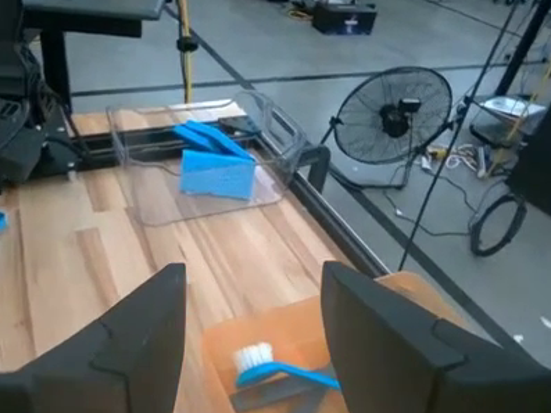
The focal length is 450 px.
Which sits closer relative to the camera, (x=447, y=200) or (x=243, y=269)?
(x=243, y=269)

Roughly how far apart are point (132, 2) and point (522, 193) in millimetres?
2167

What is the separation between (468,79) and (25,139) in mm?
3865

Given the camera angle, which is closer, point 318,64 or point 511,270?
point 511,270

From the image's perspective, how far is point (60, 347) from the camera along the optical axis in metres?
0.061

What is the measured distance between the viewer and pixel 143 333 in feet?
0.217

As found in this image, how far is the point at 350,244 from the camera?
0.609 m

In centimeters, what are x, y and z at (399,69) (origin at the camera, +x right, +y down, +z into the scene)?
(52.5, -59.3, 203.0)

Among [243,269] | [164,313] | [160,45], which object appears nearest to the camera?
[164,313]

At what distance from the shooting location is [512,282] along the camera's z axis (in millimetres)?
1935

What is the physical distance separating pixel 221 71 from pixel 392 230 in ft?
5.860

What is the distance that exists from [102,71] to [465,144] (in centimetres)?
230.7

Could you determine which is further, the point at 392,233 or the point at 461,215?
the point at 461,215

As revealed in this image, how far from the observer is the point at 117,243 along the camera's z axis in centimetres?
54.7

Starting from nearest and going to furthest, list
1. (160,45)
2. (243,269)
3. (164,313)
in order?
(164,313)
(243,269)
(160,45)

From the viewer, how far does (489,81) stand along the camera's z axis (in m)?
3.549

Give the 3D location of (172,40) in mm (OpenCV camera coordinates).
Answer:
(-826, -1322, 3497)

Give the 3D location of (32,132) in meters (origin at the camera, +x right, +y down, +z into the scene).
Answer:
(-0.251, -0.077, 0.434)

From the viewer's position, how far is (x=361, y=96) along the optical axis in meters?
2.100

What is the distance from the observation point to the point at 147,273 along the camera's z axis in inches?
20.42

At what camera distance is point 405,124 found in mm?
2137

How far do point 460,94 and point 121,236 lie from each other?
3382mm

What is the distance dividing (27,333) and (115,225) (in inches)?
7.25
